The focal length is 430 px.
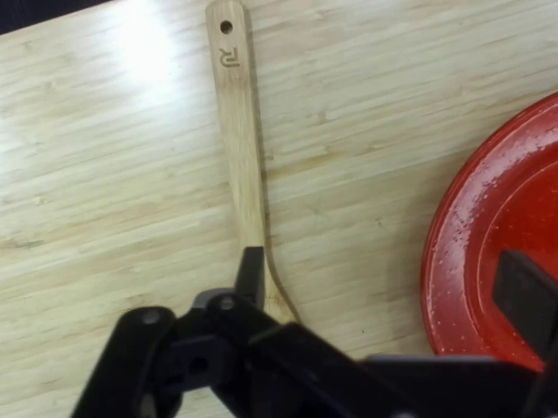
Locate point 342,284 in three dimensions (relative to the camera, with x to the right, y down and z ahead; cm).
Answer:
(4.6, 5.5, 30.7)

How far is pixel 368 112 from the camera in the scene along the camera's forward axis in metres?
0.279

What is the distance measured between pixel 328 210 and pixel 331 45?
0.108 meters

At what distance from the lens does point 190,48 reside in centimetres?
27.4

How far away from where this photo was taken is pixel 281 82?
0.277 metres

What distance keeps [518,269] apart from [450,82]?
0.170m

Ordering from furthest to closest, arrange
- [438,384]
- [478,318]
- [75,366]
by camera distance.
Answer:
[75,366], [478,318], [438,384]

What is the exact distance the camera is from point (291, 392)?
3.59 inches

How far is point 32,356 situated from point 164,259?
128 mm

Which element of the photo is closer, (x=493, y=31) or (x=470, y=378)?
(x=470, y=378)

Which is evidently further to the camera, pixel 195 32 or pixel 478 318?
pixel 478 318

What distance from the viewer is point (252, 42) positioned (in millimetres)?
272

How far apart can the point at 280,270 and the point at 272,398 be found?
20.7 centimetres

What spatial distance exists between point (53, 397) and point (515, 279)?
34.1 cm

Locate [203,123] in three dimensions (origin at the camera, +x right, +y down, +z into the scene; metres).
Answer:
(-0.050, -0.057, 0.285)

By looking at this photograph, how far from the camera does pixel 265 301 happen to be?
0.303 meters

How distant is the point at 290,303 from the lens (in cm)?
30.8

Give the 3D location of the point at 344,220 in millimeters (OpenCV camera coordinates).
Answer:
(46, 8, 296)

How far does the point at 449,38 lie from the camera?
266mm

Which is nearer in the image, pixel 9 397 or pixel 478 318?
pixel 478 318

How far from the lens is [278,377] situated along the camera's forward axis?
9.0 cm

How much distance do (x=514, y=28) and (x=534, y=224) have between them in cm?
13.1

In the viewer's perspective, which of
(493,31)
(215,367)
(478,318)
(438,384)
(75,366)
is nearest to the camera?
(438,384)
